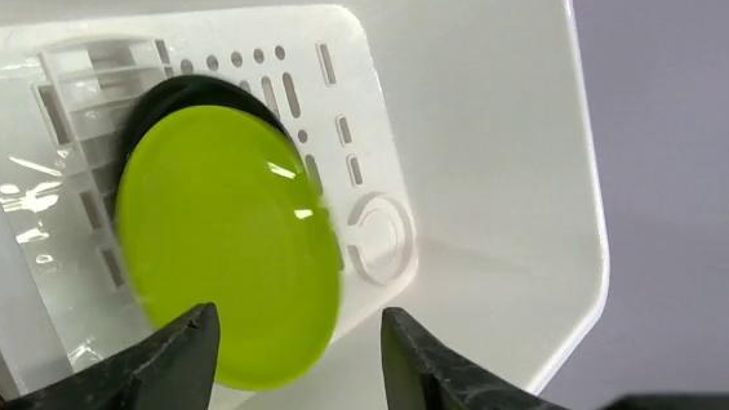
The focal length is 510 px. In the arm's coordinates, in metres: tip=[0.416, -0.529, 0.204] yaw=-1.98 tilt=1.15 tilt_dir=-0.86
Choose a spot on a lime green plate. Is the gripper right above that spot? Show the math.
Lime green plate: at (229, 243)
Spot straight below the gripper: (101, 309)
Error right in the picture ≈ 0.052 m
Error up in the picture ≈ 0.036 m
Picture right, in the arm's axes = (cos(yaw), sin(yaw)) = (cos(-1.98), sin(-1.98)) = (-0.398, -0.917)
Picture up, in the arm's axes = (-sin(yaw), cos(yaw)) = (0.917, -0.398)
Move = error right × picture right + error up × picture up = 0.052 × (-0.398, -0.917) + 0.036 × (0.917, -0.398) = (0.012, -0.062) m
Goal = tip + move = (0.416, -0.529) + (0.012, -0.062) = (0.428, -0.591) m
Length of the move = √(0.012² + (-0.062)²) = 0.063 m
Lined up (within 0.02 m)? 0.063 ≥ 0.02, so no
